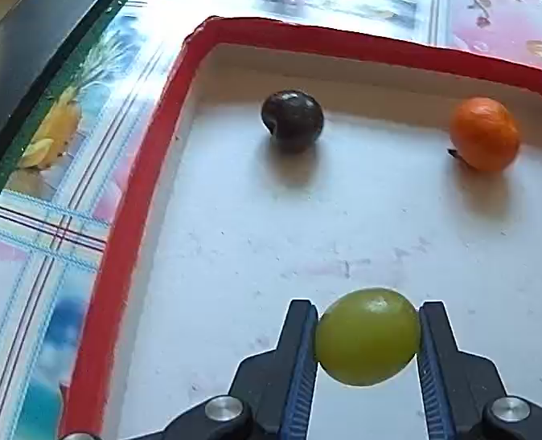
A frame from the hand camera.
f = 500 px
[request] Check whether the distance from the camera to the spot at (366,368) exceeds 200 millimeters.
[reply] nope
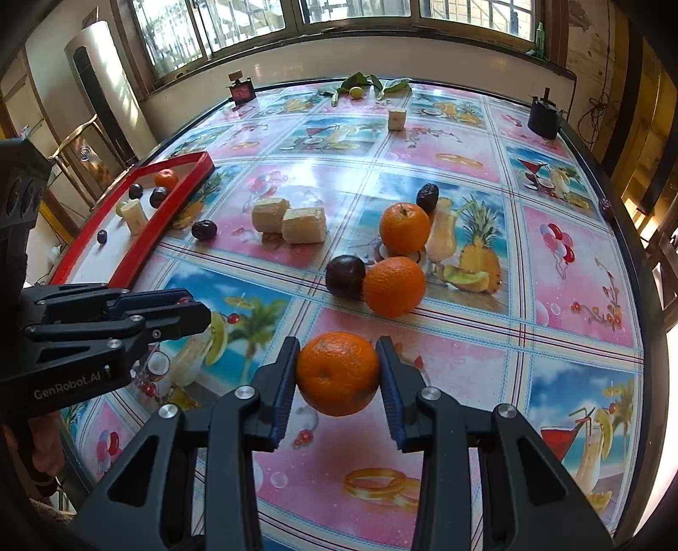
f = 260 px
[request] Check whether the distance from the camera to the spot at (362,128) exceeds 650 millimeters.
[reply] nope
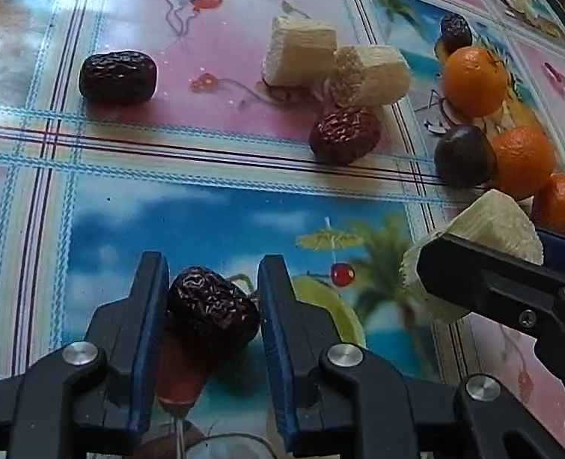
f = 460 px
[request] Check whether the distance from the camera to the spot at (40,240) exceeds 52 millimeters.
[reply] yep
